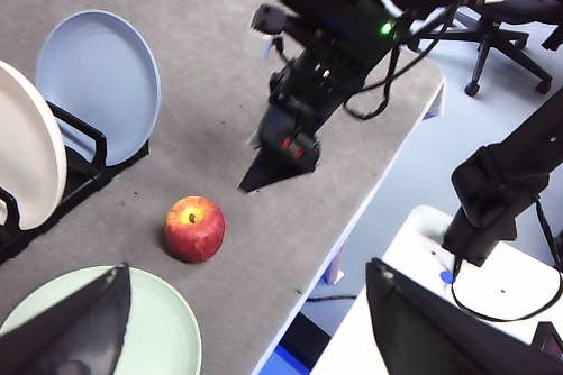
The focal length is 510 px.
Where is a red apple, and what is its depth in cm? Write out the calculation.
Location: (194, 219)
Endpoints: (194, 197), (194, 262)
Size in the image = 262 - 197 = 65 px
Actual size: about 7.5 cm
Distance from the camera = focal length * actual size / size in the image = 510 * 7.5 / 65 = 58.8 cm
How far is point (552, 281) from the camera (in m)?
0.655
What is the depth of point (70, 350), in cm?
9.5
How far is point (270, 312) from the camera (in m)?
0.582
